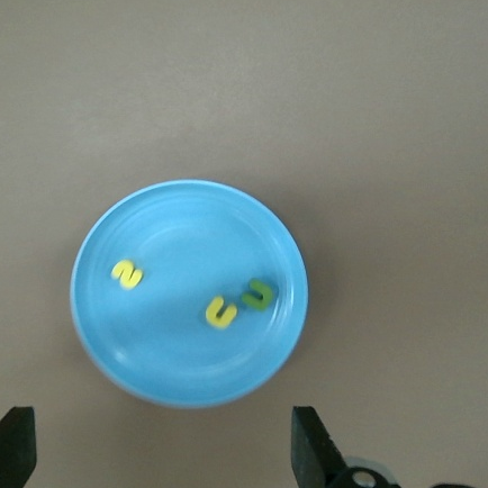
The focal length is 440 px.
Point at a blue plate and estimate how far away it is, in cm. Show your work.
Location: (200, 237)
Opposite edges: (78, 256), (300, 330)
Span in pixels = sqrt((300 - 78)**2 + (330 - 256)**2) = 234 px
True span ~ 19.6 cm
Depth = focal length * true span / span in pixels = 440 * 19.6 / 234 = 36.9 cm
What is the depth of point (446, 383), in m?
0.409
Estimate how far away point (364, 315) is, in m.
0.396
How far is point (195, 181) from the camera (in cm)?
34.2
